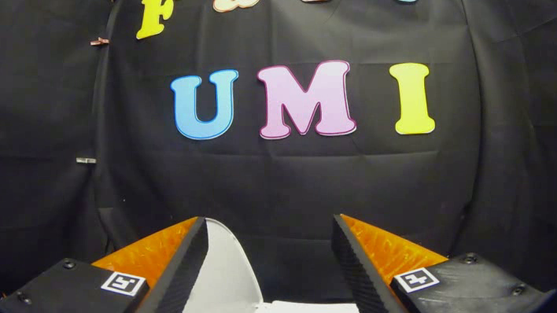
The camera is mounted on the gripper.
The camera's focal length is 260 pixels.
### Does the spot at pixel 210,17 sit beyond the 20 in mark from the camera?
Yes.

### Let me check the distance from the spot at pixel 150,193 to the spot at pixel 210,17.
Roughly 40.1 in.

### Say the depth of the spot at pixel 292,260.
Somewhere near 39.7 in.

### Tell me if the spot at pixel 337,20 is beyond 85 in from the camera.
No.

